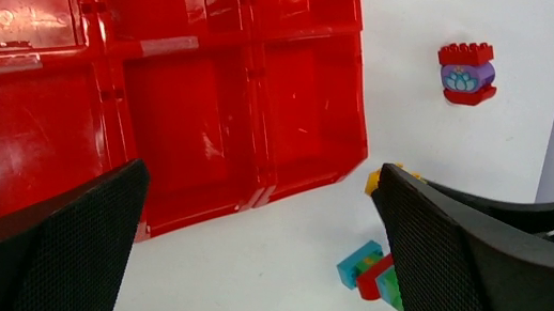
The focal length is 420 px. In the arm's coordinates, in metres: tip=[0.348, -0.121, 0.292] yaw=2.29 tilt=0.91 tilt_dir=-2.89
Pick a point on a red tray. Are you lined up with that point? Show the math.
Red tray: pixel (156, 11)
Spot straight below the gripper: (127, 109)
Error right in the image: about 0.027 m
Error up in the image: about 0.092 m
Image right, in the arm's axes = (cos(yaw), sin(yaw)) = (cos(2.29), sin(2.29)) = (-0.659, 0.752)
Image up, in the arm's axes = (-sin(yaw), cos(yaw)) = (-0.752, -0.659)
Move = error right * image right + error up * image up = 0.027 * (-0.659, 0.752) + 0.092 * (-0.752, -0.659) = (-0.087, -0.040) m
Target = tip + move = (0.348, -0.121) + (-0.087, -0.040) = (0.261, -0.161) m
Length of the move = sqrt((-0.087)^2 + (-0.040)^2) = 0.096 m
Lined up (within 0.02 m)? 0.096 >= 0.02, so no
